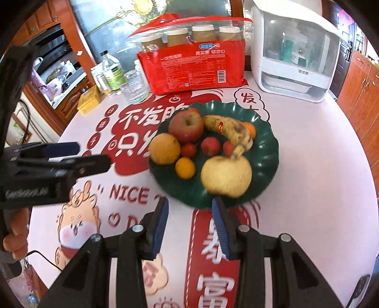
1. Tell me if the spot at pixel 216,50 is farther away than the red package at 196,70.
no
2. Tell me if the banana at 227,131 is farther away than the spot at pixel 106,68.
no
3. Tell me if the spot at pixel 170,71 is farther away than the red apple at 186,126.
yes
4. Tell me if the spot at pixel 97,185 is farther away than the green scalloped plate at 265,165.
yes
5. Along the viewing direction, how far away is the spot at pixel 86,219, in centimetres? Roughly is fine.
I'd say 24 cm.
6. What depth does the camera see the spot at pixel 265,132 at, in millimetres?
Around 247 mm.
